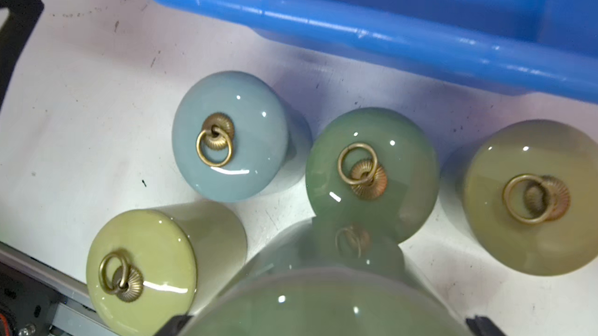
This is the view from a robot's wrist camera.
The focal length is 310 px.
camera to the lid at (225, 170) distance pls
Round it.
8 inches
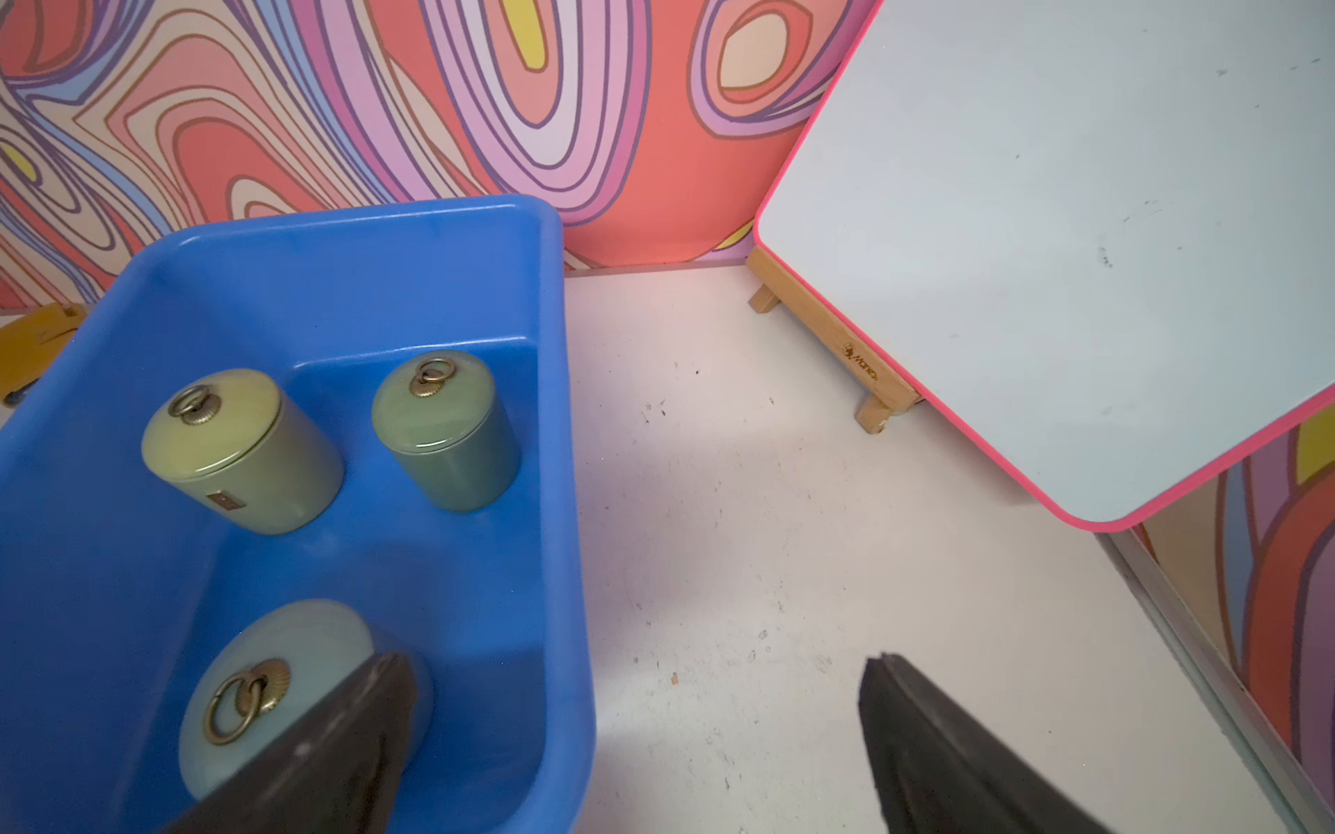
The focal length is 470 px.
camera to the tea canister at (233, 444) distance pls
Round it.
11 inches
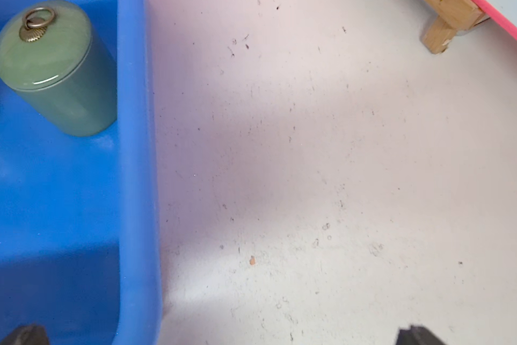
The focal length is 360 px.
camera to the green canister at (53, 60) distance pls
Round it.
11 inches
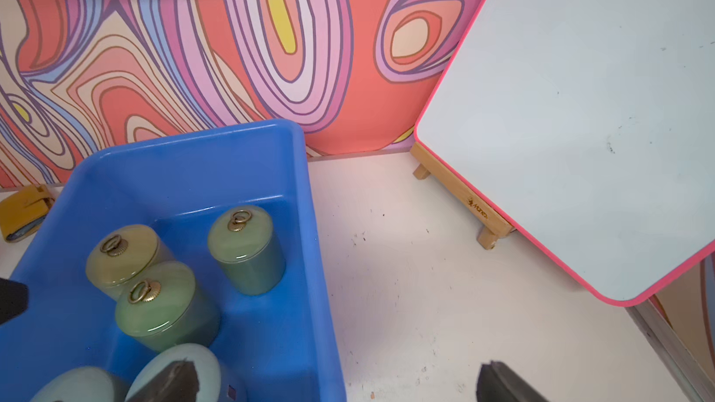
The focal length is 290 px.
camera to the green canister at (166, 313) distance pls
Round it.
12 inches
